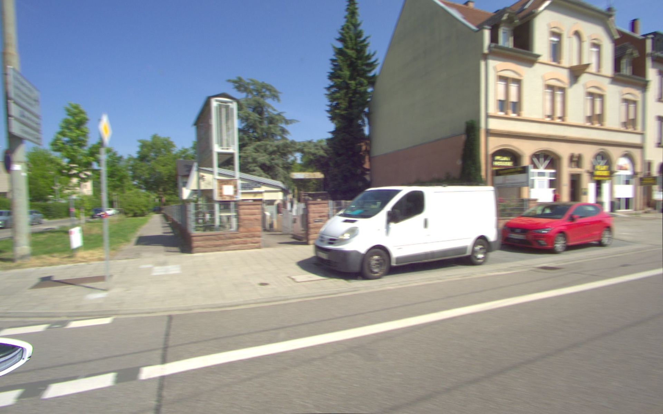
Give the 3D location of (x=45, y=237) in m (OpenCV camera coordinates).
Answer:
(-11.06, 0.88, 13.07)

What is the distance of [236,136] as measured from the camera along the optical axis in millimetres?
10703

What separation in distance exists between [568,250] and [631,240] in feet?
13.3

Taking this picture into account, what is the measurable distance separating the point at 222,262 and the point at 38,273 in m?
3.62

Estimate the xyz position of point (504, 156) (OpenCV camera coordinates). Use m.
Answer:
(10.06, -3.21, 19.80)

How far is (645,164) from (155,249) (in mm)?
32261

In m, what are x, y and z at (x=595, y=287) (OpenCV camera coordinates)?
(4.69, 1.27, 6.03)

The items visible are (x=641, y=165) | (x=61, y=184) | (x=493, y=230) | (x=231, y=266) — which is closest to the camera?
(x=231, y=266)

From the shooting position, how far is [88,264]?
7.79m

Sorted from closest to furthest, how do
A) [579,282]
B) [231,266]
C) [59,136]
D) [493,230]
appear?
[579,282], [231,266], [493,230], [59,136]

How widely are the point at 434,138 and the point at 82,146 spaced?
64.7ft

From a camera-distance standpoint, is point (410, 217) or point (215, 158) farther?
point (215, 158)

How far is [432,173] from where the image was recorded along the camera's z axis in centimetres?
2250

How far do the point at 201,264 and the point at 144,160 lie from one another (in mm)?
82554

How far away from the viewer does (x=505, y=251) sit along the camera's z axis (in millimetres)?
10364

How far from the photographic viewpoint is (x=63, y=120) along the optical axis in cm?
1571

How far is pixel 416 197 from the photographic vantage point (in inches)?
319

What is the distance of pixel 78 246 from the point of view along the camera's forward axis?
9.35 metres

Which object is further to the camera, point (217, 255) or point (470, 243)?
point (217, 255)

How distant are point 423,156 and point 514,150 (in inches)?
220

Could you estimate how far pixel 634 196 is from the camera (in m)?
24.8

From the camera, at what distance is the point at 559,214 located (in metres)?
10.4

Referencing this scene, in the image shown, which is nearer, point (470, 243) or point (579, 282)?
point (579, 282)
